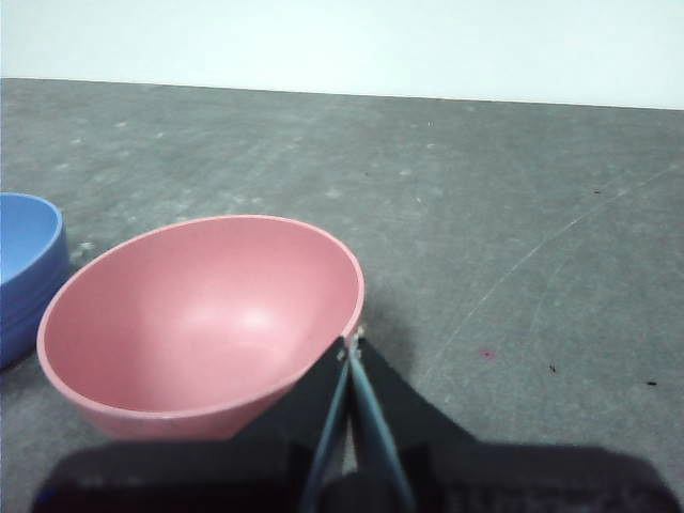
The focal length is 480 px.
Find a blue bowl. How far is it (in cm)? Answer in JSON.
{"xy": [32, 289], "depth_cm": 26.5}
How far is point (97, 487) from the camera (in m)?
0.052
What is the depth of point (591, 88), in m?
0.682
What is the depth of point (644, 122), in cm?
62.0
